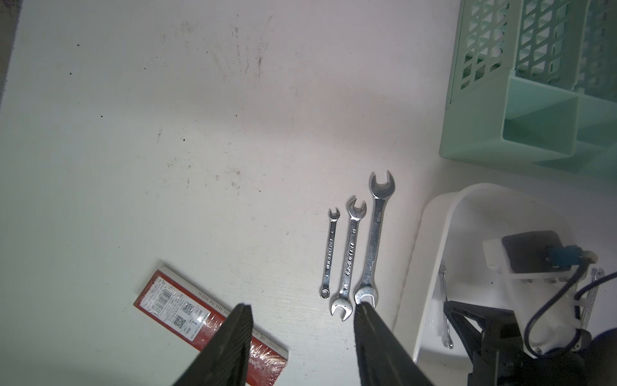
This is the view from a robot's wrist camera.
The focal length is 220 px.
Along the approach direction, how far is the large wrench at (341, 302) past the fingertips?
approximately 13.3 centimeters
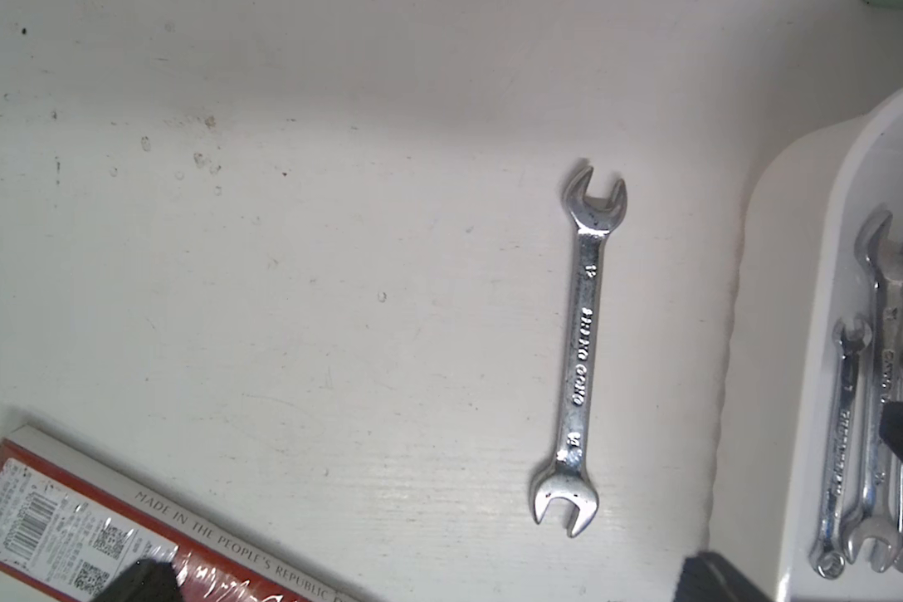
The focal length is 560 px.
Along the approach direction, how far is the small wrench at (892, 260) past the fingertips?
approximately 15.9 centimeters
